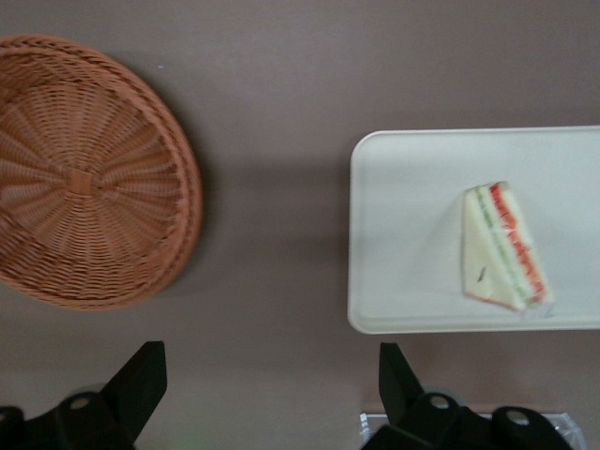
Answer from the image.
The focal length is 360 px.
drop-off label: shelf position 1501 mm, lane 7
Estimate depth: the tray located at (403, 235).
Somewhere near 45 cm.
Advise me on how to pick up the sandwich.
Grip it gently by its sides so the soft bread and filling aren't squashed.
What's the z-distance of the point at (68, 24) from the camera?
Around 38 cm.
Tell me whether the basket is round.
Yes, it's round.
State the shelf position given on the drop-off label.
The shelf position is 1501 mm.
What's the straight distance from the point at (173, 168) over to the point at (82, 151)?
roughly 11 cm
How much distance lies between the tray located at (403, 235) and the point at (584, 144), point to point?
Around 23 cm.
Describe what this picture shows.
A round woven basket and a white tray holding a wedge-shaped sandwich sit on a grey surface, with two black gripper fingers at the bottom edge.
